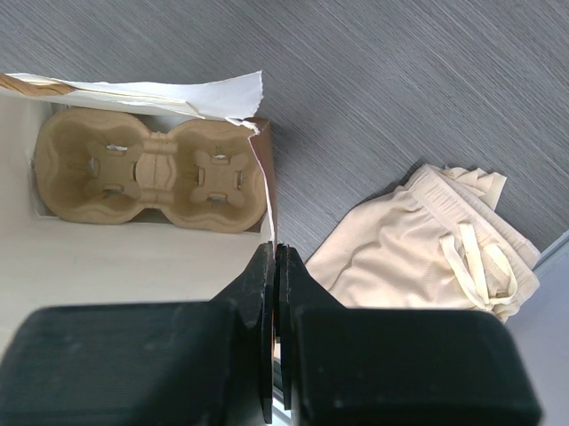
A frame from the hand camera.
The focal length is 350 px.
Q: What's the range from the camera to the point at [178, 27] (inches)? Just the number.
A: 13.9
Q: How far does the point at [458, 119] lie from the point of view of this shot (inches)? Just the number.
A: 14.1
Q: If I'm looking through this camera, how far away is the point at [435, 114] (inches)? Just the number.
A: 14.1
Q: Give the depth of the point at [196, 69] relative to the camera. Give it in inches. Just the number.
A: 14.3
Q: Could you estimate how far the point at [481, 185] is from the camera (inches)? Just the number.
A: 14.2
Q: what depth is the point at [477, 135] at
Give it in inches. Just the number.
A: 14.2
